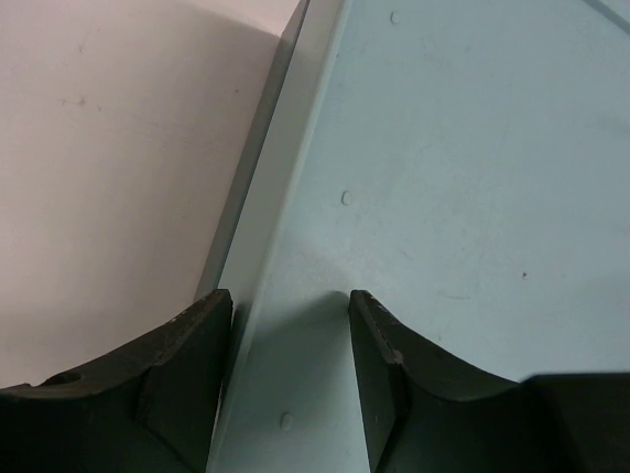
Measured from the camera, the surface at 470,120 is 18.0 centimeters away.
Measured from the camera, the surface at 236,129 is 31.7 centimeters away.
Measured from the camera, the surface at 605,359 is 20.0 centimeters away.
